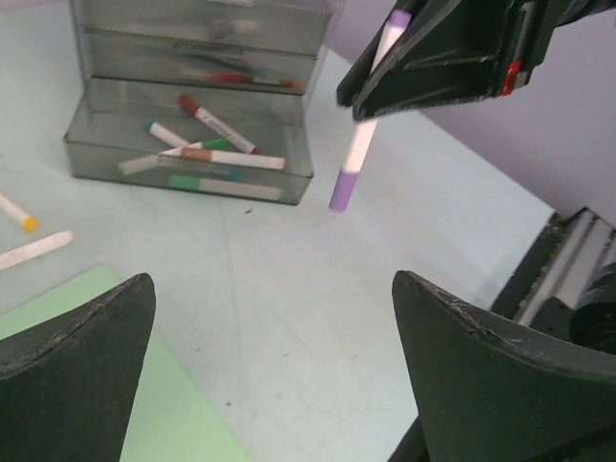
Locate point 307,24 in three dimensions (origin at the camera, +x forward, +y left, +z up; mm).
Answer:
(424, 1, 212)

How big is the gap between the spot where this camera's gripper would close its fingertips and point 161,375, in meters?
0.216

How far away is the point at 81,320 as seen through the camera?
9.5cm

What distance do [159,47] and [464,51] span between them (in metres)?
0.303

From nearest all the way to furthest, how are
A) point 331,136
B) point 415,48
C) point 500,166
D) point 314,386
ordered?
point 415,48, point 314,386, point 331,136, point 500,166

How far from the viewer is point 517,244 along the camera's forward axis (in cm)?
53.6

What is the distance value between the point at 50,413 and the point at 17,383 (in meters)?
0.014

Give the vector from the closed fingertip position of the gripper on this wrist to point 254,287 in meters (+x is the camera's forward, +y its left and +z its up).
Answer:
(0.239, 0.038, -0.035)

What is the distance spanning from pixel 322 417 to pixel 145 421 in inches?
5.42

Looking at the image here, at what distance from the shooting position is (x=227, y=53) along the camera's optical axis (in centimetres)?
42.9

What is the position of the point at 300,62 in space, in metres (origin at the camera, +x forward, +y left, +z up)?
(0.459, 0.009, 0.187)

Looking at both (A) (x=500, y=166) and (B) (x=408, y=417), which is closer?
(B) (x=408, y=417)

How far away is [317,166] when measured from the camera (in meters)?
0.517

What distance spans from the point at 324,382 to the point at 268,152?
0.909 ft

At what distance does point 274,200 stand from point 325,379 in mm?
197

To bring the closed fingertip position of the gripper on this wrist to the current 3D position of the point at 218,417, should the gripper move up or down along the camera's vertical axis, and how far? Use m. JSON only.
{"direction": "down", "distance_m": 0.124}

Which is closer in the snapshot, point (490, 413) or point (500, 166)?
point (490, 413)

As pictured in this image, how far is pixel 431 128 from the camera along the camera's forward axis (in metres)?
0.642

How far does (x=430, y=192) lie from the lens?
1.804 feet

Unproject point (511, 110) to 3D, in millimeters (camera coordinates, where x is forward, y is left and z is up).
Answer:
(626, -296, 177)

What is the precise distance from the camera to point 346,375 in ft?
1.191

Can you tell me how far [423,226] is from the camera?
50.6 cm

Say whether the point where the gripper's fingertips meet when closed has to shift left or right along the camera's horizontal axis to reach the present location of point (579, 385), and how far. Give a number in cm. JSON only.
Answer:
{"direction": "right", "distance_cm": 5.1}

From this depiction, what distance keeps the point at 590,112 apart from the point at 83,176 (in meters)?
0.626

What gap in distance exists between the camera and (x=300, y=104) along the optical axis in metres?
0.495

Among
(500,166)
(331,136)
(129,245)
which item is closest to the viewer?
(129,245)
